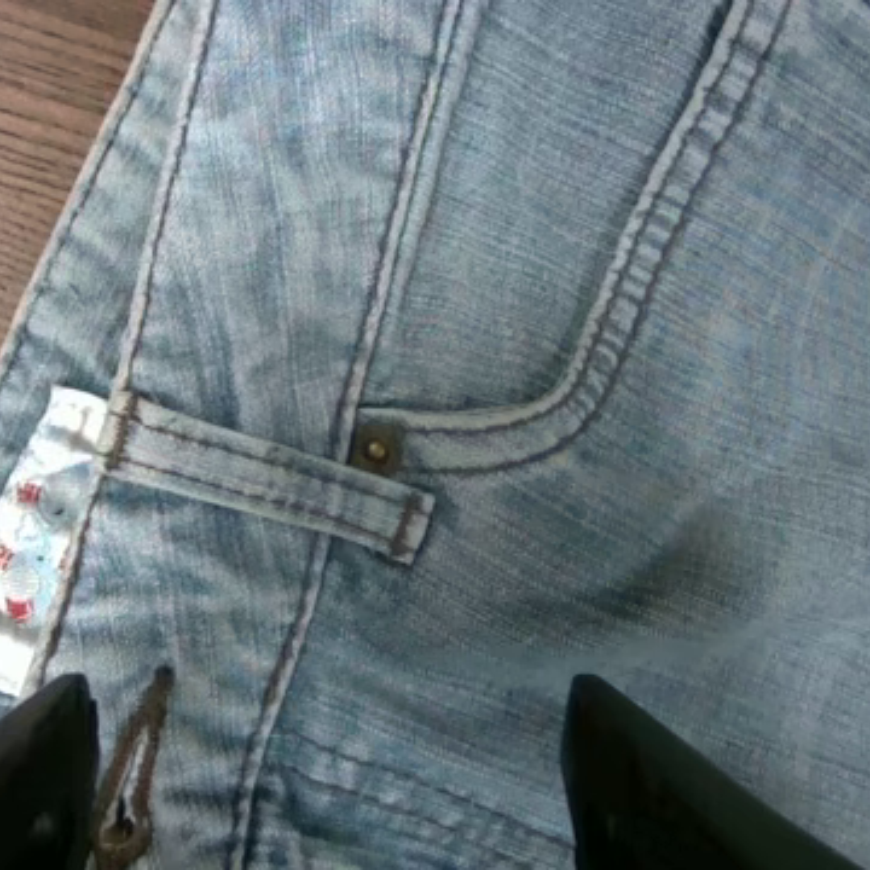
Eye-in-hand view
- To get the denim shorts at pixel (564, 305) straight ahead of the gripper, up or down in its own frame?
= up
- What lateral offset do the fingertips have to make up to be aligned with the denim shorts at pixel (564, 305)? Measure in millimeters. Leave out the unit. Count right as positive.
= +44
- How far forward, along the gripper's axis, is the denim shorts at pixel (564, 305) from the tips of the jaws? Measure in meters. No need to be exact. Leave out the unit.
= 0.07
